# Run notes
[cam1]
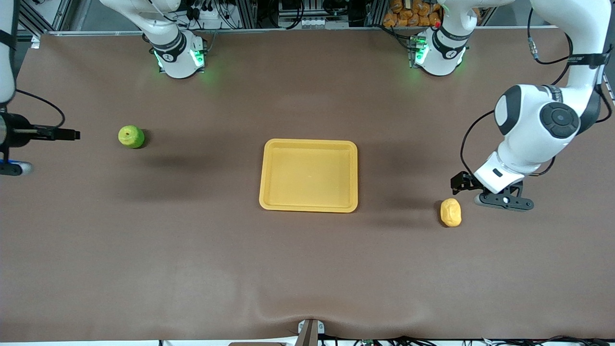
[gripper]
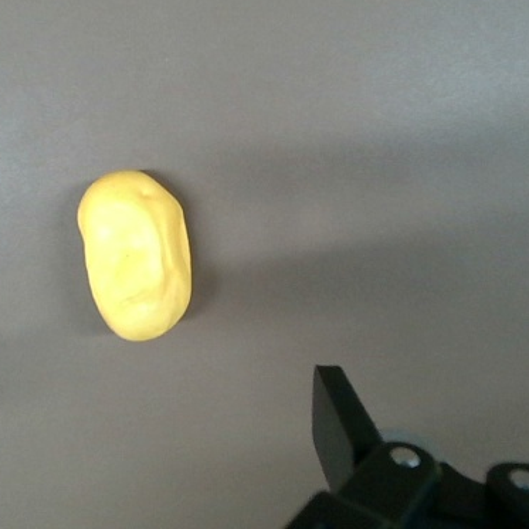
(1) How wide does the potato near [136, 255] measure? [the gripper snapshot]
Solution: 56 millimeters
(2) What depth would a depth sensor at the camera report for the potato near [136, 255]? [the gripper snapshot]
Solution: 282 millimeters
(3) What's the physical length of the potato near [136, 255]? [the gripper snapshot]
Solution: 90 millimeters
